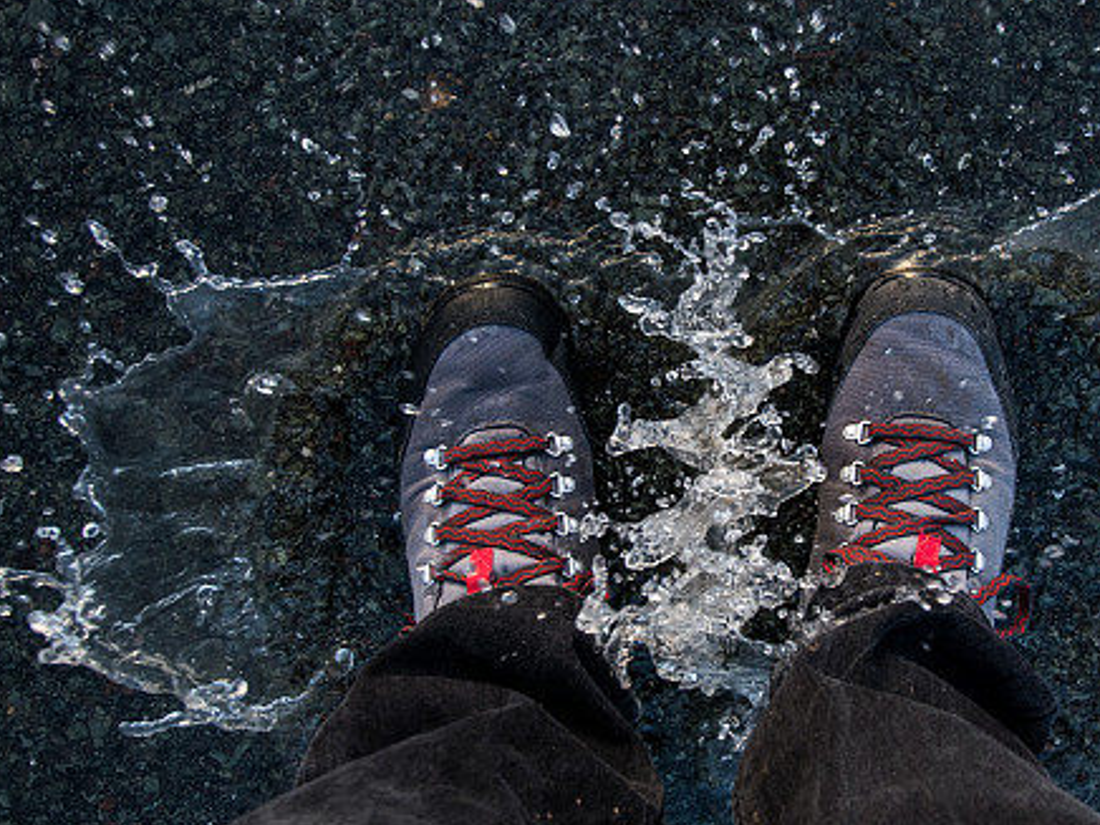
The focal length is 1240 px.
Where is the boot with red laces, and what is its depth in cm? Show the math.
Location: (922, 442)
Edge pixels: (906, 266), (937, 581)
Size in pixels = sqrt((937 - 906)**2 + (581 - 266)**2) = 317 px
True size ~ 17.8 cm
Depth = focal length * true size / size in pixels = 1240 * 17.8 / 317 = 69.6 cm
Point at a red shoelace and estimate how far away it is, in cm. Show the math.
Location: (937, 508)
Edge pixels: (869, 422), (1010, 637)
Size in pixels = sqrt((1010 - 869)**2 + (637 - 422)**2) = 257 px
True size ~ 14.3 cm
Depth = focal length * true size / size in pixels = 1240 * 14.3 / 257 = 69.0 cm
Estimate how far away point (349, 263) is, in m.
0.70
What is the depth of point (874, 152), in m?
0.69
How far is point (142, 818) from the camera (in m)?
0.74
